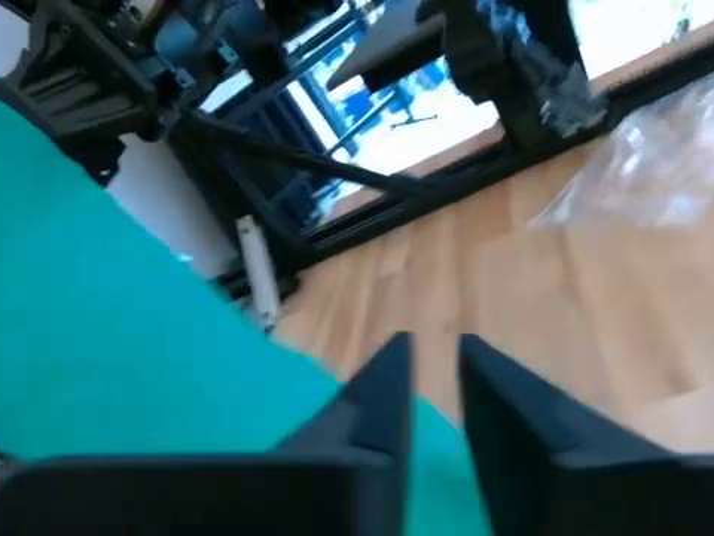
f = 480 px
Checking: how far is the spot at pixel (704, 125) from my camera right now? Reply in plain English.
The depth is 16.4 in.
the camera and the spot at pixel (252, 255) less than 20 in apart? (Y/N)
N
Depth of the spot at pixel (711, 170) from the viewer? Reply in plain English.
It's roughly 14.7 in from the lens.
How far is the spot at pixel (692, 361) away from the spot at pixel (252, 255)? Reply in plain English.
About 20.3 in apart.
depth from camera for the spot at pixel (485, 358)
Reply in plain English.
3.5 in, roughly.
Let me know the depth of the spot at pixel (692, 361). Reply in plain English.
The depth is 10.5 in.
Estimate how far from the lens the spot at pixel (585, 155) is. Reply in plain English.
Close to 19.6 in.
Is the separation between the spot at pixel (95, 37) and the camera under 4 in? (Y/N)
N
